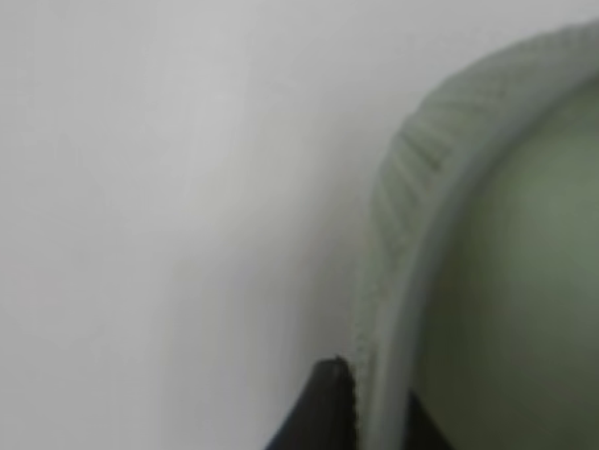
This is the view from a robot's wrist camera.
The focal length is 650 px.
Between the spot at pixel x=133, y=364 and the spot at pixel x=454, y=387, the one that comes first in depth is the spot at pixel x=454, y=387.
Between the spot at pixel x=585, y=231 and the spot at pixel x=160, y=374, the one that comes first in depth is the spot at pixel x=585, y=231.
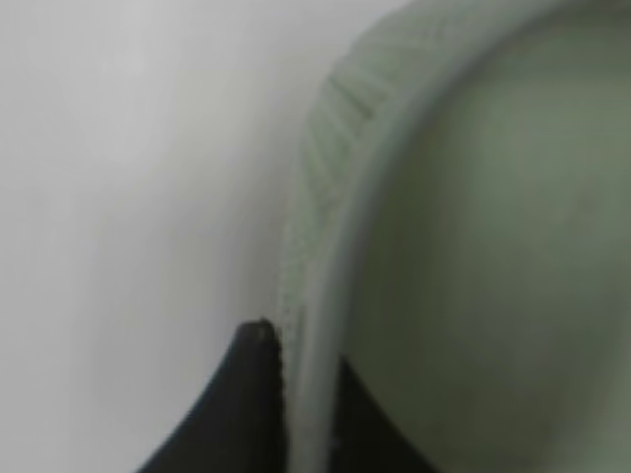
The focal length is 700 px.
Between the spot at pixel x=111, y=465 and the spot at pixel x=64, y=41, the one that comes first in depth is the spot at pixel x=64, y=41.
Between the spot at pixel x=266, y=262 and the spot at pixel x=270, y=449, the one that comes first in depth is the spot at pixel x=270, y=449.
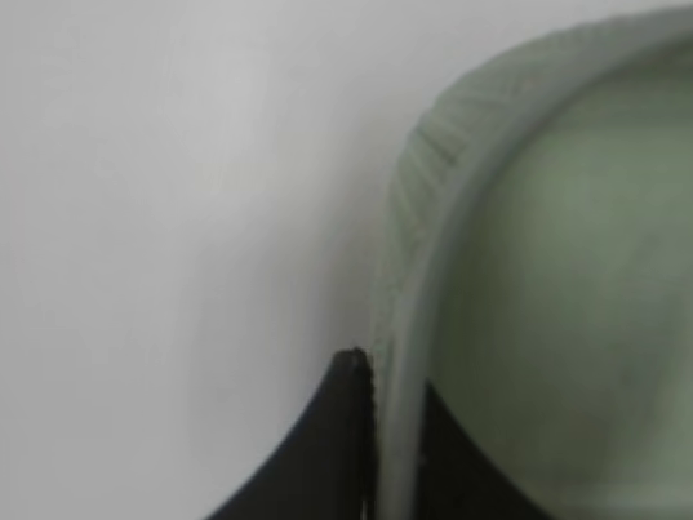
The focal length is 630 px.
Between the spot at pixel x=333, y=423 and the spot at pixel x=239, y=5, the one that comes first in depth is the spot at pixel x=333, y=423.
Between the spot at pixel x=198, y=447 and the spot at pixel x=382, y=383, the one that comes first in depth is the spot at pixel x=382, y=383.
